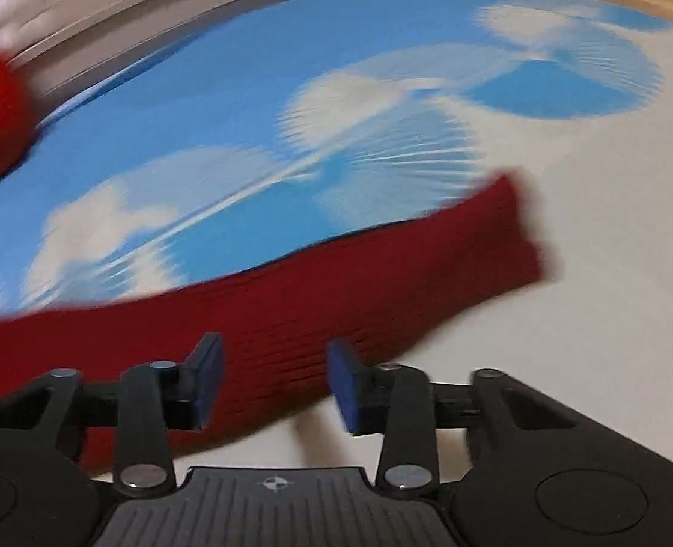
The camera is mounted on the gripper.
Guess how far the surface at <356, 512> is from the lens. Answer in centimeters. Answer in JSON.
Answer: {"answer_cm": 5.4}
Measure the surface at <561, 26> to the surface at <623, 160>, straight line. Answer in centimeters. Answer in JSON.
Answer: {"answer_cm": 31.6}
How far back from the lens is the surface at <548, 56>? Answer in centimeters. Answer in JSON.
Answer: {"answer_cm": 41.1}
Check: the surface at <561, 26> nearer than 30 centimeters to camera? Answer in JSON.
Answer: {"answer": false}
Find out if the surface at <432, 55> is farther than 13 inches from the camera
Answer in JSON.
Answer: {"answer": true}
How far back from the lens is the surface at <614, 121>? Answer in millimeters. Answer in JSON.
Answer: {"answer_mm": 308}
